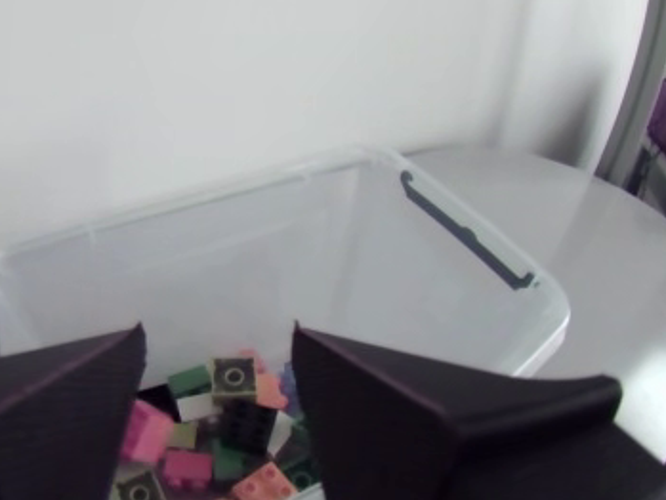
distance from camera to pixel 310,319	37.8 centimeters.
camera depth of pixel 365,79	56.3 centimeters.
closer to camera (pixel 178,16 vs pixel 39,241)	Pixel 39,241.
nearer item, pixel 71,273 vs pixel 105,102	Pixel 71,273.
